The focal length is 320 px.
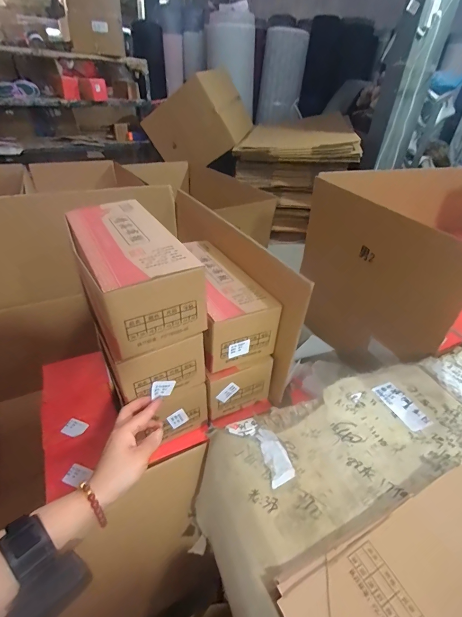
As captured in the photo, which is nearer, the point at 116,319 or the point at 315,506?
the point at 116,319

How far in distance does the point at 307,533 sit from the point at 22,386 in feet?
3.12

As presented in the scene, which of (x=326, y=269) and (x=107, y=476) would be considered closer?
(x=107, y=476)

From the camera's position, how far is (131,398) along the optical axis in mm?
464

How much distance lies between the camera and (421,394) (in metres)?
0.62

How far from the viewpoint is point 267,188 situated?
2.74 meters

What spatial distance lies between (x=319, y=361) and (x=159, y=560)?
2.419 ft

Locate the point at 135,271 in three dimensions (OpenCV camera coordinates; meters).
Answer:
(-0.120, -0.046, 0.397)

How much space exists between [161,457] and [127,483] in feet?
0.58

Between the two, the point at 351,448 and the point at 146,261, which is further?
the point at 351,448

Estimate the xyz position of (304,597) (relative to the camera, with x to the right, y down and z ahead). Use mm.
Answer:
(83, 324, 356)

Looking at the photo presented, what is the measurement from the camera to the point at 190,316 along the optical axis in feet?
1.46

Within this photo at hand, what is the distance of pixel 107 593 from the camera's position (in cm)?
51.4

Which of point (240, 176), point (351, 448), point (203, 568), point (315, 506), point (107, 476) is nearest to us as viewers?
point (107, 476)

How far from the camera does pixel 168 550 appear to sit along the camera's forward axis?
0.55m

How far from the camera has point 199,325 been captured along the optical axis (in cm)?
46.1

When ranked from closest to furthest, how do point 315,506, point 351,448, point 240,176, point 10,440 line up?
point 315,506 < point 351,448 < point 10,440 < point 240,176

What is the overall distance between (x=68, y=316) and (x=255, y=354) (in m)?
0.65

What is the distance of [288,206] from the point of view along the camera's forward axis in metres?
2.81

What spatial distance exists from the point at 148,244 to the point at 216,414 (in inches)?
13.15

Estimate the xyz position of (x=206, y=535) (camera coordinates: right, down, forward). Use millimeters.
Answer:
(-39, 354, 496)

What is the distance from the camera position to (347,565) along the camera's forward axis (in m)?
0.38

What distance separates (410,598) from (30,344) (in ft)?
3.35
